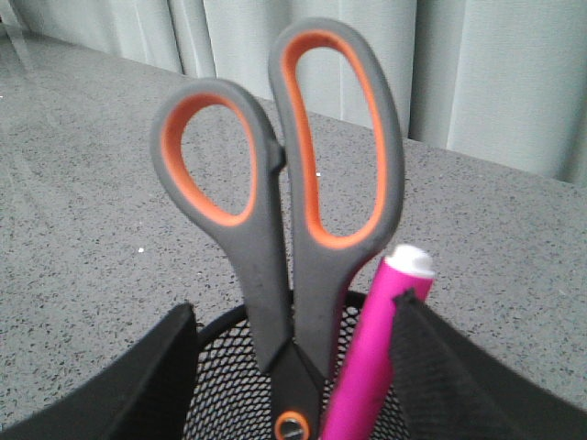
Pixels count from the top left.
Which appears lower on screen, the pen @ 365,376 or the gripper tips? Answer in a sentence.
In the picture, the pen @ 365,376 appears lower than the gripper tips.
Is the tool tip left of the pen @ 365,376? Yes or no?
yes
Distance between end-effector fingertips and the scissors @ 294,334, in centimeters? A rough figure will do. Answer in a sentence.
The scissors @ 294,334 lies roughly 1cm from the fingertips.
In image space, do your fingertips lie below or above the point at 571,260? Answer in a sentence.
In the photo, the fingertips are below the point at 571,260.
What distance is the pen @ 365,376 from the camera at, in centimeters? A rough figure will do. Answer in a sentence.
The distance from the camera to the pen @ 365,376 is 12cm.
